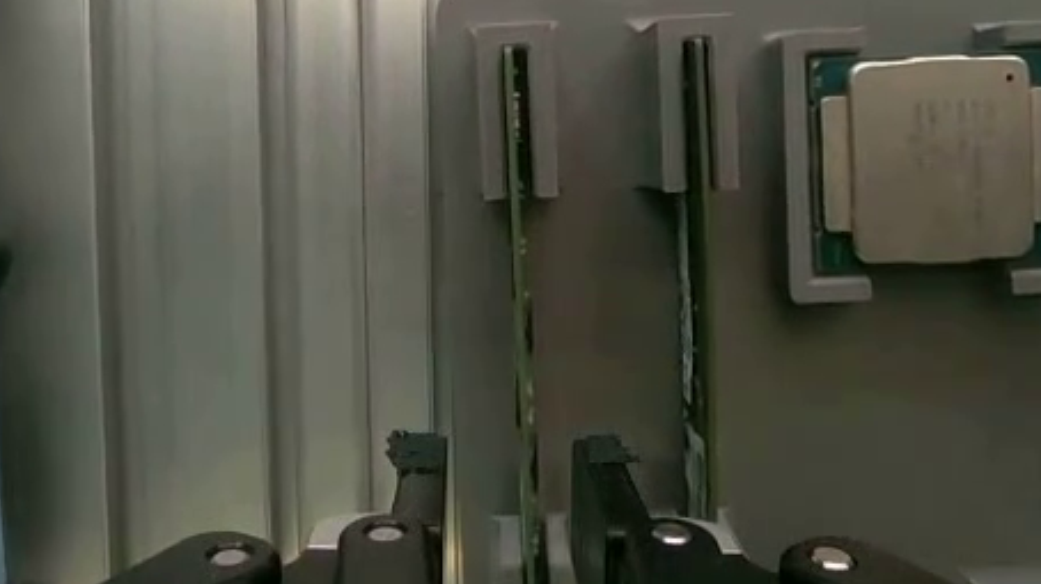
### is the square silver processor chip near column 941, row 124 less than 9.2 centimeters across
yes

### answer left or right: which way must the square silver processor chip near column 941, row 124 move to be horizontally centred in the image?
left

